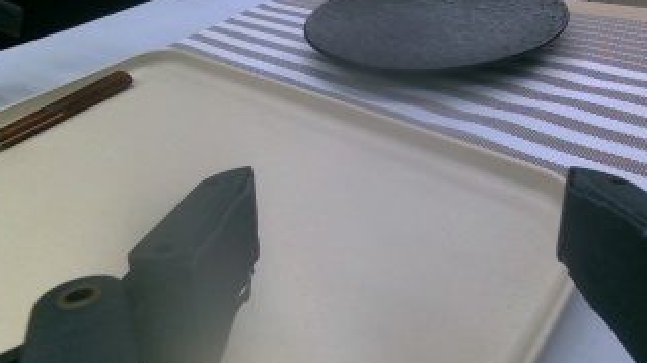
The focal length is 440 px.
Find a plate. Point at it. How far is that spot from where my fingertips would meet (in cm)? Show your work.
Where the fingertips would meet: at (403, 199), depth ~ 11.2 cm
Plate: at (426, 23), depth ~ 37.6 cm
Forward = object depth - fingertip depth = 37.6 - 11.2 = 26.4 cm
Right of the fingertips ~ 4.2 cm
Down from the fingertips ~ -13.1 cm
Distance = sqrt(forward**2 + right**2 + down**2) = sqrt(26.4**2 + 4.2**2 + (-13.1)**2) = 29.8 cm
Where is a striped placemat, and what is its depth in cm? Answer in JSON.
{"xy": [633, 102], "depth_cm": 26.2}
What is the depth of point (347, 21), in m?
0.38
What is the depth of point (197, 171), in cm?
24.9
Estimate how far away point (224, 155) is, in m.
0.26
